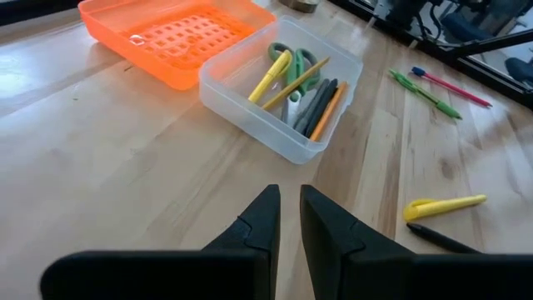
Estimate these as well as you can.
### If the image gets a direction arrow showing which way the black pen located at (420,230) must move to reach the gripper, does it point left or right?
left

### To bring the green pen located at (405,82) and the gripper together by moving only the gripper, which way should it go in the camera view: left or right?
right

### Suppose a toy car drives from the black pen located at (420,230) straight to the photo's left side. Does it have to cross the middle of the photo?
yes

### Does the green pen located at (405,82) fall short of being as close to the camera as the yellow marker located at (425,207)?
yes

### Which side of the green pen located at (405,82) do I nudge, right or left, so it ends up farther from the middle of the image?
left

